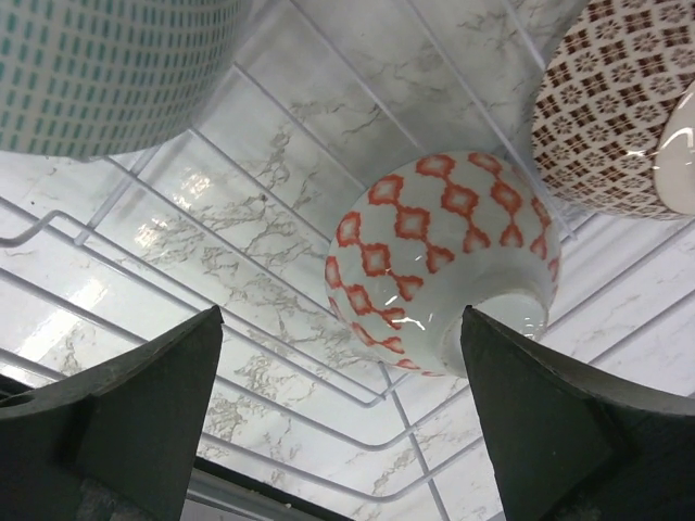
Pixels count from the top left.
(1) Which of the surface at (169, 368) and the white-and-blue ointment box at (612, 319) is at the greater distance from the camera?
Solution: I can't find the white-and-blue ointment box in this picture.
